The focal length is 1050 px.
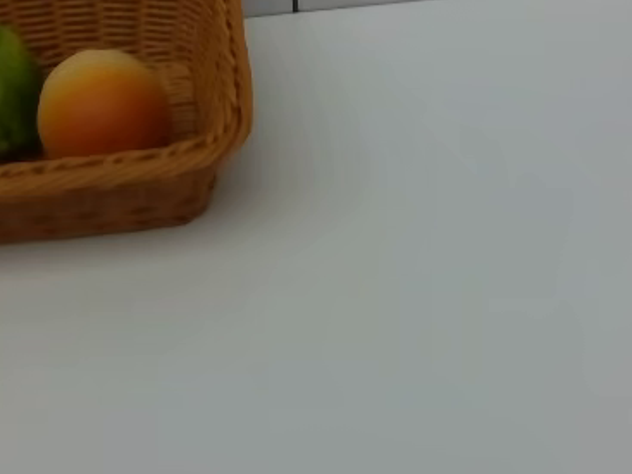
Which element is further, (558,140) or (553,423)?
(558,140)

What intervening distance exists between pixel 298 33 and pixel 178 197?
196mm

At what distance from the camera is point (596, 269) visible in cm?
52.0

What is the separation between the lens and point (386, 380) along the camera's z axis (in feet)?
1.560

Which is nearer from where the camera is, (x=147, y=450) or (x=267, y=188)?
(x=147, y=450)

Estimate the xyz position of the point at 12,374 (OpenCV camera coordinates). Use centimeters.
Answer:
(-14.1, 6.4, 48.4)

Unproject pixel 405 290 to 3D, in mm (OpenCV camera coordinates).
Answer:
(44, 26, 515)

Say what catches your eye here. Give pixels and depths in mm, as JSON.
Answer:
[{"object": "bare counter", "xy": [493, 290], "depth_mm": 513}]

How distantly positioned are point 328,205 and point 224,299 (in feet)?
0.275

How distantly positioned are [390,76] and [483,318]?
198 millimetres

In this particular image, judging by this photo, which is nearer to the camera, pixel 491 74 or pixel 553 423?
pixel 553 423

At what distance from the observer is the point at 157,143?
545mm

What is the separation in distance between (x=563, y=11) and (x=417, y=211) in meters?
0.210

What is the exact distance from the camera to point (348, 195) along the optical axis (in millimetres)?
566

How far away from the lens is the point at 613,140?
0.591 m

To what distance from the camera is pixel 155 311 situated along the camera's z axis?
51.0 centimetres

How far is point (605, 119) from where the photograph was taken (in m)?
0.604

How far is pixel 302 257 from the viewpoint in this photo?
0.533 metres
